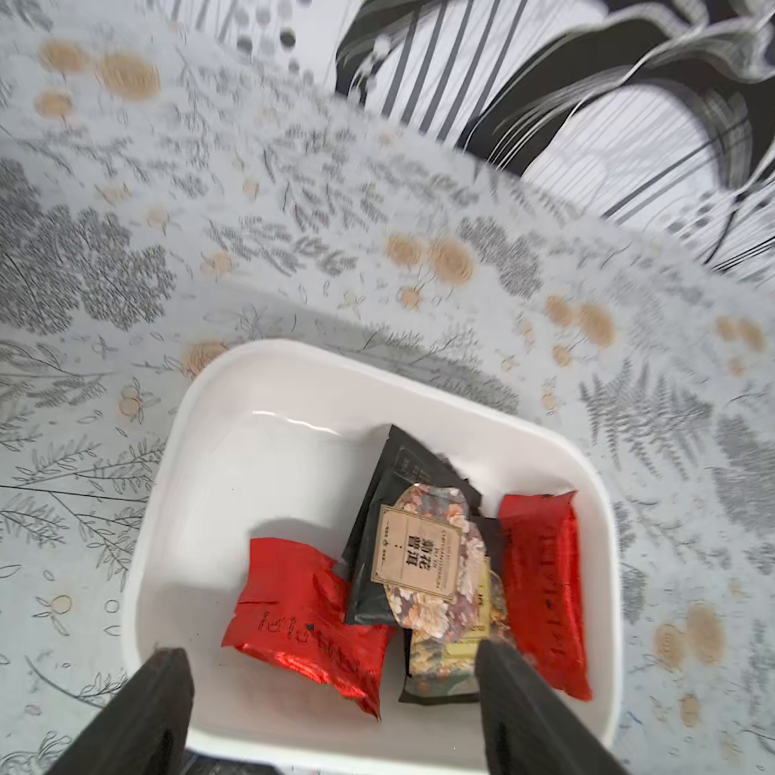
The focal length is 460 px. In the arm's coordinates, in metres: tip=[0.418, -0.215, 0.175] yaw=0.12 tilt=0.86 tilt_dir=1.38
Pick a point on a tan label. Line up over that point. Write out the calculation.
Tan label: at (418, 546)
Spot straight below the gripper: (222, 612)
Error right in the picture ≈ 0.096 m
Error up in the picture ≈ 0.031 m
Picture right, in the arm's axes = (cos(yaw), sin(yaw)) = (cos(0.12), sin(0.12)) = (0.993, 0.120)
Picture up, in the arm's axes = (-sin(yaw), cos(yaw)) = (-0.120, 0.993)
Move = error right × picture right + error up × picture up = 0.096 × (0.993, 0.120) + 0.031 × (-0.120, 0.993) = (0.092, 0.042) m
Target = tip + move = (0.418, -0.215) + (0.092, 0.042) = (0.510, -0.173) m
Length of the move = √(0.092² + 0.042²) = 0.101 m
Lined up before the move (within 0.02 m)? 0.101 ≥ 0.02, so no
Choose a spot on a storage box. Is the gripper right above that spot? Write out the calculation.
Storage box: at (288, 414)
Spot straight below the gripper: (222, 612)
Error right in the picture ≈ 0.029 m
Error up in the picture ≈ 0.101 m
Picture right, in the arm's axes = (cos(yaw), sin(yaw)) = (cos(0.12), sin(0.12)) = (0.993, 0.120)
Picture up, in the arm's axes = (-sin(yaw), cos(yaw)) = (-0.120, 0.993)
Move = error right × picture right + error up × picture up = 0.029 × (0.993, 0.120) + 0.101 × (-0.120, 0.993) = (0.017, 0.104) m
Target = tip + move = (0.418, -0.215) + (0.017, 0.104) = (0.435, -0.111) m
Length of the move = √(0.017² + 0.104²) = 0.105 m
Lined up (within 0.02 m)? 0.105 ≥ 0.02, so no
